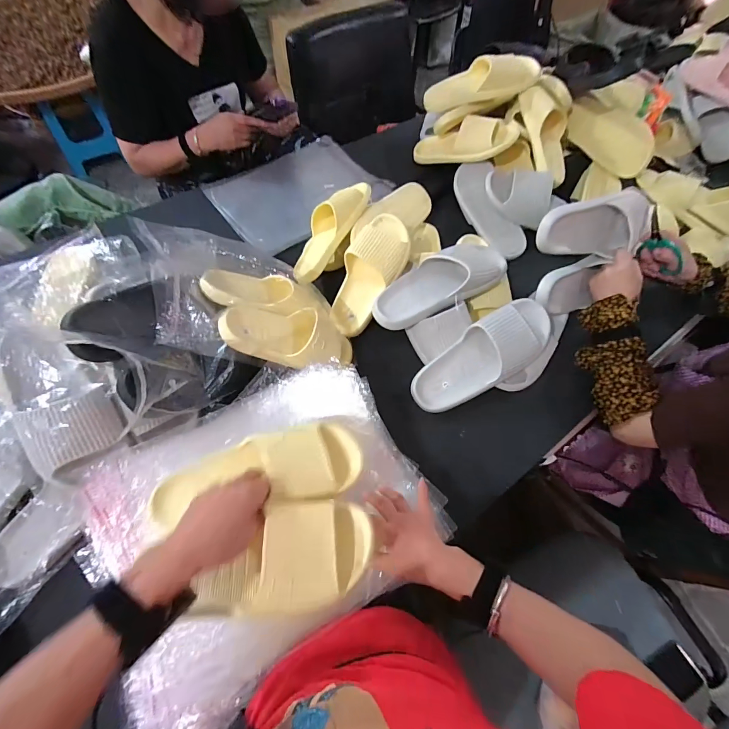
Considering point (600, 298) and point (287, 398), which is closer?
point (287, 398)

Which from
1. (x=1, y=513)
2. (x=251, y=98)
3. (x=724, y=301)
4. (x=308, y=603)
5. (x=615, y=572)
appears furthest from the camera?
(x=251, y=98)

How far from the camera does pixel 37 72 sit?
1623 mm

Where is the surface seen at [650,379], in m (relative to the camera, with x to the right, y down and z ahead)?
(0.485, 0.026, 0.608)

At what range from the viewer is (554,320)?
2.445ft

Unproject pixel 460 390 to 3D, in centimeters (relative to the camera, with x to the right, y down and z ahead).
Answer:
(16.9, 4.6, 63.4)

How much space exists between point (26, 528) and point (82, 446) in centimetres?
14.7

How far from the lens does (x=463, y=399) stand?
636mm

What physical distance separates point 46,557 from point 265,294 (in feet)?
1.60

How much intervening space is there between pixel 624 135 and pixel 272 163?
894 millimetres

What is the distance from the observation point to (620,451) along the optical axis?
33.02 inches

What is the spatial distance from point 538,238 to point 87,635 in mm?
787

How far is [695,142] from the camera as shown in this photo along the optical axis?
122.7cm

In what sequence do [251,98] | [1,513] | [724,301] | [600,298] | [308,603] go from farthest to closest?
[251,98]
[724,301]
[600,298]
[1,513]
[308,603]

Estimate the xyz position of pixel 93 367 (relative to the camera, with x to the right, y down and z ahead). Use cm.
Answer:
(-39.5, 0.4, 52.2)

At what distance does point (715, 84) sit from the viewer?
1221 millimetres

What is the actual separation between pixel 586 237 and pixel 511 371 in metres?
0.31

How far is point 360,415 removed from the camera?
539mm

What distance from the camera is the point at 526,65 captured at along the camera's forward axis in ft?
2.63

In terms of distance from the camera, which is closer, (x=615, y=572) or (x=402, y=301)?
(x=402, y=301)

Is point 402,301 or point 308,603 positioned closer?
point 308,603

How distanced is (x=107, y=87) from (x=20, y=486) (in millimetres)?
881

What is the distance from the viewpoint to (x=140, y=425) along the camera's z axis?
1.749 feet
